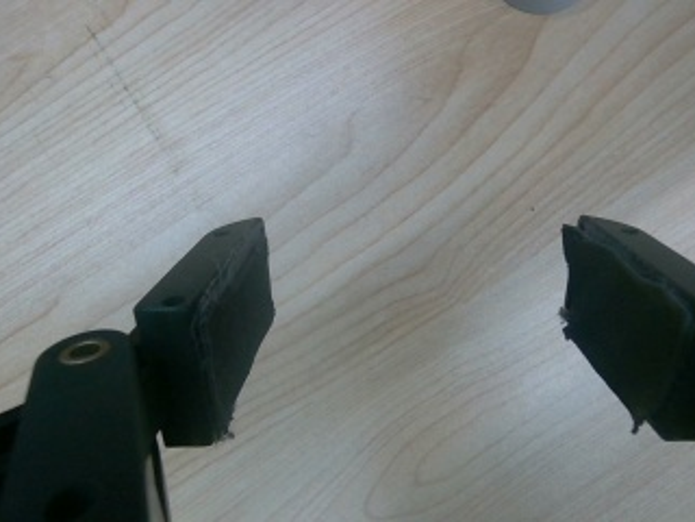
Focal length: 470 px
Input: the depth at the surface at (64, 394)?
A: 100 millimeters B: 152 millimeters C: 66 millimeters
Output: C
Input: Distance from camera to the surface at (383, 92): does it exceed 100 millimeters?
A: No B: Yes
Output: B
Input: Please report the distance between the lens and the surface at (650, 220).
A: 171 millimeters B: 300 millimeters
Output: A
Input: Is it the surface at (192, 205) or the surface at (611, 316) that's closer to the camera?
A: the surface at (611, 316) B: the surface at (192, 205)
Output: A
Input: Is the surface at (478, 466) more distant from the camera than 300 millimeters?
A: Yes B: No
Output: B
